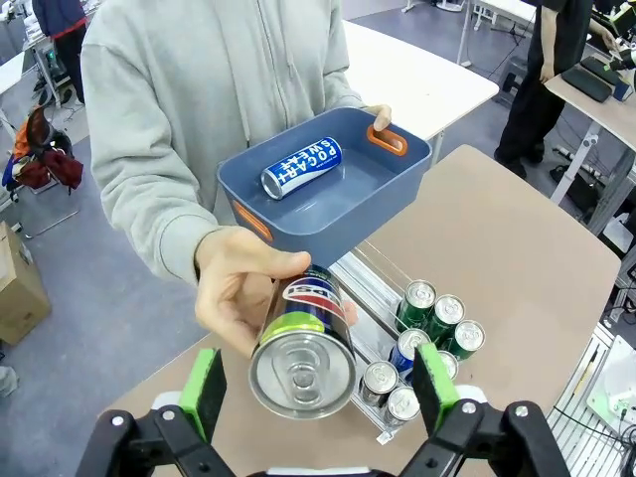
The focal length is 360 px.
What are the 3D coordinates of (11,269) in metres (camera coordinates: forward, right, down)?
(1.356, -1.610, 0.149)

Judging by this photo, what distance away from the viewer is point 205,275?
10.83 inches

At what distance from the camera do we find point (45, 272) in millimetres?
1770

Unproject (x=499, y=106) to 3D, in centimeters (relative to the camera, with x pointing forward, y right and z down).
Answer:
(269.9, 156.3, -117.3)

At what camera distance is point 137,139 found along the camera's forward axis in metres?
0.410

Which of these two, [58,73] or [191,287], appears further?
[58,73]

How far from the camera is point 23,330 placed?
4.832 ft

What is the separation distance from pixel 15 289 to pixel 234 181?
1703 millimetres

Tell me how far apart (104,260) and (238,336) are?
195.7 cm

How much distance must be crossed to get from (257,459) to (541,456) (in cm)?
58.7

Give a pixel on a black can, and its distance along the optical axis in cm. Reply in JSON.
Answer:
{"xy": [303, 353], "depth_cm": 18.0}

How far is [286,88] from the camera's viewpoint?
0.554m

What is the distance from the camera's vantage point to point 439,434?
90 mm

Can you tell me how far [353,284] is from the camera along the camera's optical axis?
727 mm

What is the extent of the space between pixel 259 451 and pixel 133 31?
687 mm

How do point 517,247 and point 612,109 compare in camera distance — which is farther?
point 612,109

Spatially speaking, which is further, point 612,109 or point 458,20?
point 458,20

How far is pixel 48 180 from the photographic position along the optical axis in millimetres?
1789
